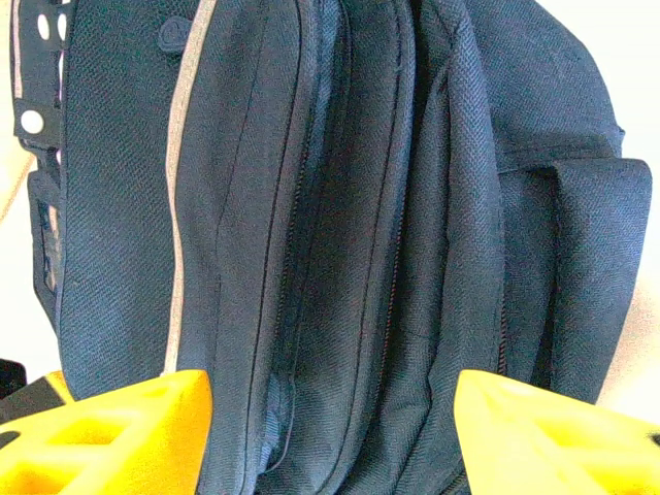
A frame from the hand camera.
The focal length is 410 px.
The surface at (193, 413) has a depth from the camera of 85 millimeters.
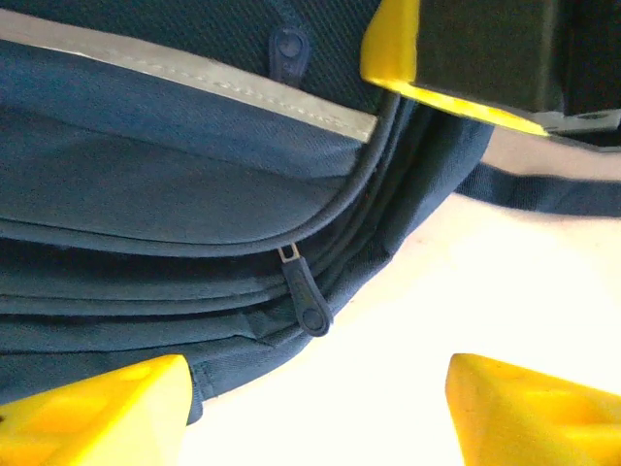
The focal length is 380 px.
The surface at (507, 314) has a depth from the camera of 235 millimeters.
